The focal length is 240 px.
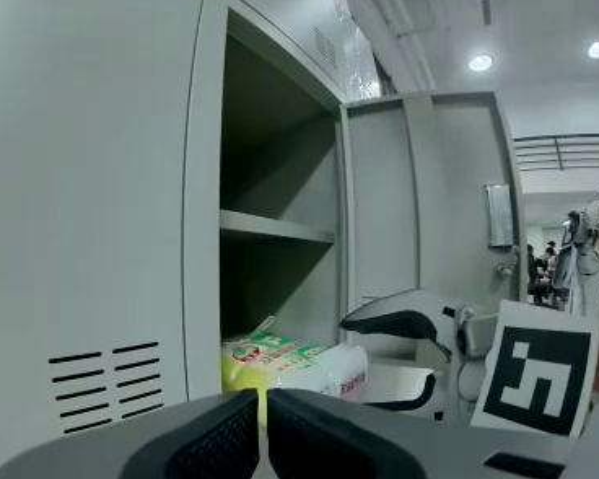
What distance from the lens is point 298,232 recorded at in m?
0.351

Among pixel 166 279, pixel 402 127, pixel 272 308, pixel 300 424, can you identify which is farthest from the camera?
pixel 272 308

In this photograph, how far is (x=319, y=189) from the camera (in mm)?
465

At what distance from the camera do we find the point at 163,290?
5.45 inches

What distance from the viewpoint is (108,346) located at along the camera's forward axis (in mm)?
105

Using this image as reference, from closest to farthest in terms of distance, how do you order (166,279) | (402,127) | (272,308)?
(166,279)
(402,127)
(272,308)

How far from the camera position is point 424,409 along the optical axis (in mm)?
147

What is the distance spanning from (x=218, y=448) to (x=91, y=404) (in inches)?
3.91

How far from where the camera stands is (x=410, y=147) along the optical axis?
0.357m

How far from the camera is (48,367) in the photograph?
0.249 feet

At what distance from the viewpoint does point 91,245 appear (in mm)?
105

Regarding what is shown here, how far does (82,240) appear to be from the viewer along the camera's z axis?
10.1cm

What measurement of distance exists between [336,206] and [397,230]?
0.119 meters

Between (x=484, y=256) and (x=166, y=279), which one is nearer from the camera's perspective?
(x=166, y=279)

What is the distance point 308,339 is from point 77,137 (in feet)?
1.496

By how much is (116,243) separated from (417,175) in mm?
373

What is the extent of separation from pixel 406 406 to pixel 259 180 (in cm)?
51.3

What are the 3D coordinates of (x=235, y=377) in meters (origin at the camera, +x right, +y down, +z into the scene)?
(-0.063, 0.140, 0.220)

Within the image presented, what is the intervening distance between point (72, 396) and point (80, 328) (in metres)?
0.041

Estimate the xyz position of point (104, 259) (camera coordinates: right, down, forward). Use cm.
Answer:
(-10.7, 0.9, 11.0)

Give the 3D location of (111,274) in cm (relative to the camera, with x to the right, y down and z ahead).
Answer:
(-10.5, 1.8, 11.3)

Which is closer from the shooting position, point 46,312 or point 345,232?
point 46,312
